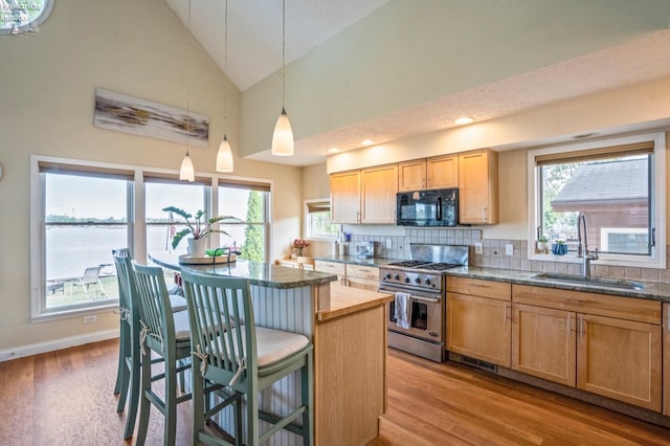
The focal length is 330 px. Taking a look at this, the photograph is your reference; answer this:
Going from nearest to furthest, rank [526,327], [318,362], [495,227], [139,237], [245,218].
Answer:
1. [318,362]
2. [526,327]
3. [495,227]
4. [139,237]
5. [245,218]

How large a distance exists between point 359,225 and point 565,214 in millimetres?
2582

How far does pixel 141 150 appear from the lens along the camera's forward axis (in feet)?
13.8

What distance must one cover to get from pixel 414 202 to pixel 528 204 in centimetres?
118

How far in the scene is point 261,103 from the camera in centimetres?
473

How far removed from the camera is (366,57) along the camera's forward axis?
3.27 metres

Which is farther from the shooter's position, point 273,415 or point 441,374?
point 441,374

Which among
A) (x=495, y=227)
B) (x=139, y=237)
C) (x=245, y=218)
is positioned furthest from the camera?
(x=245, y=218)

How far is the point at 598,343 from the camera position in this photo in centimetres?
247

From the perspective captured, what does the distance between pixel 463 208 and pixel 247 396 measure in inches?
114

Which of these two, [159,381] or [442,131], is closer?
[159,381]

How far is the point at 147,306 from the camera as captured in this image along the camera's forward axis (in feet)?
6.29

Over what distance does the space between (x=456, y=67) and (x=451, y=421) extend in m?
2.68

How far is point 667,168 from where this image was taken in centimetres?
260

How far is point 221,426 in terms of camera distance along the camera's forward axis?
2236 mm

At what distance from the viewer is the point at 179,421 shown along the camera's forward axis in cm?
233

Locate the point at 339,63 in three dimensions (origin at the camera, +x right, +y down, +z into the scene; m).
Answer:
(0.05, -1.75, 3.56)

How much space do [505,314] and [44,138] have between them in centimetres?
505

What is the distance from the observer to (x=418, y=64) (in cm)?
286

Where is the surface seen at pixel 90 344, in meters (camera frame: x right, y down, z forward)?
(-2.85, 1.42, 3.80)

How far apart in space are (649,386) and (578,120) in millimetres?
2059

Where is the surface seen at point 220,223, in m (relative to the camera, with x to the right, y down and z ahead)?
(-1.76, 0.01, 5.00)
